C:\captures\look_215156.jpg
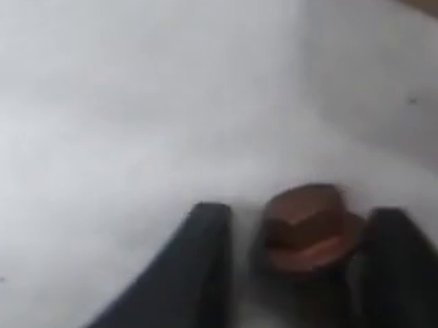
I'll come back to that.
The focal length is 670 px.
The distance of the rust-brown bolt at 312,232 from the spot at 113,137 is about 4 centimetres.
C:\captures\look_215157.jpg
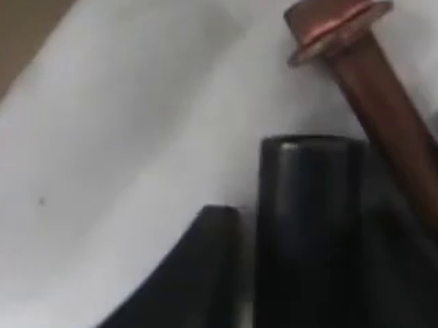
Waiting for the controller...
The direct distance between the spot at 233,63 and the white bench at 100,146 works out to 3 centimetres.
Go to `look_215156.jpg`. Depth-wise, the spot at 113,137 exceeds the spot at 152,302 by 3 centimetres.
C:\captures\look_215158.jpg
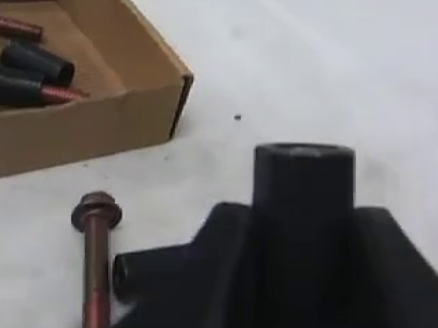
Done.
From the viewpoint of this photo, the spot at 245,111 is 40 centimetres away.
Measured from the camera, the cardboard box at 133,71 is 38 centimetres away.
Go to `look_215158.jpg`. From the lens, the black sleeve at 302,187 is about 11 centimetres away.
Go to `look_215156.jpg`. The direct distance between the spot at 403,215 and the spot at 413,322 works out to 3 centimetres.
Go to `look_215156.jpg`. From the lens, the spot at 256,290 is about 13 centimetres away.
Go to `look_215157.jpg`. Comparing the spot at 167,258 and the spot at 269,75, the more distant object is the spot at 269,75.
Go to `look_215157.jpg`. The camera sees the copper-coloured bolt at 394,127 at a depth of 11 centimetres.
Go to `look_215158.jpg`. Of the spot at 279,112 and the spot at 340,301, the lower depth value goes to the spot at 340,301.
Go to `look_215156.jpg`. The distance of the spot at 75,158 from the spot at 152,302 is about 4 centimetres.
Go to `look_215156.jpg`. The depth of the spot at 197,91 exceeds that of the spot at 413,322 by 4 centimetres.
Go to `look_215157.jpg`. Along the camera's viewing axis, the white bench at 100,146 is 13 centimetres out.
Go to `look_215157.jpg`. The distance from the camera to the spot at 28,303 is 13 centimetres.
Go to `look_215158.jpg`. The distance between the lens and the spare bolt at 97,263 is 28 centimetres.
